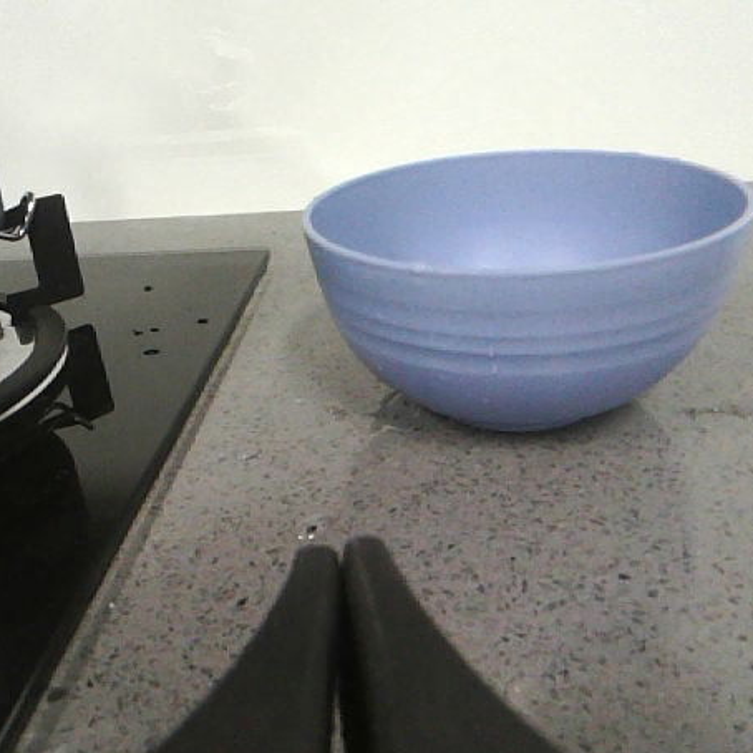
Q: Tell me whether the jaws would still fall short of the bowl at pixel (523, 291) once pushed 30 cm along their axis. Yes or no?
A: No
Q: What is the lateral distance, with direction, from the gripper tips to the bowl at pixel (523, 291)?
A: Right by 4.8 cm
